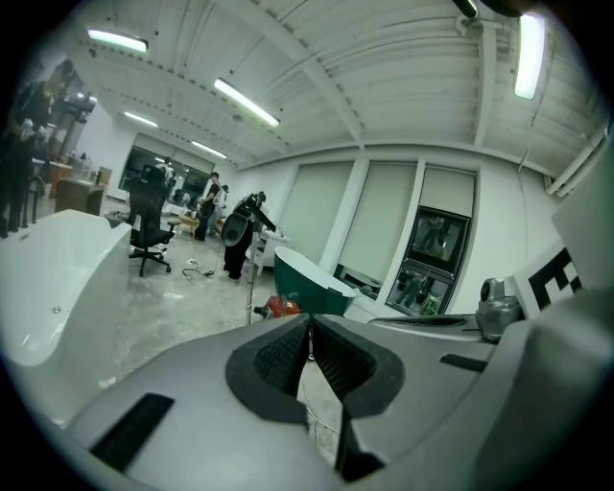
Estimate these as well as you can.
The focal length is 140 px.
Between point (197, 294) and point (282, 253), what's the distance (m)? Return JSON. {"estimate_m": 1.21}
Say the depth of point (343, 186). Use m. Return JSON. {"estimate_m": 2.49}
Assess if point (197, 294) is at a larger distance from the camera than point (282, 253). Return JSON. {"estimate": false}
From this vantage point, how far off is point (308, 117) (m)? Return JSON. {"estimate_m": 2.04}
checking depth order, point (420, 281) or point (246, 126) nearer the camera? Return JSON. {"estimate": "point (420, 281)"}
